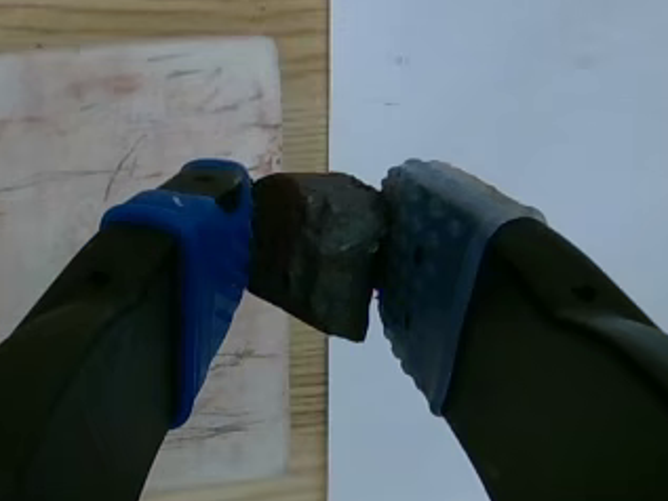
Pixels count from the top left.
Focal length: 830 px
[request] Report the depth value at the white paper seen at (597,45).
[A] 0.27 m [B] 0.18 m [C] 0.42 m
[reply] B
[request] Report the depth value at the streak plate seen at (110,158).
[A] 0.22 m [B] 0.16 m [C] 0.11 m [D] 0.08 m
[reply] B
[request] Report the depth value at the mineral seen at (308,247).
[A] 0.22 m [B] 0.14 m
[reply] B
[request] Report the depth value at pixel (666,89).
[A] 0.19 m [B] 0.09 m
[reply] A
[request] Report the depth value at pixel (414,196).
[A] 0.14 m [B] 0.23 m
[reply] A
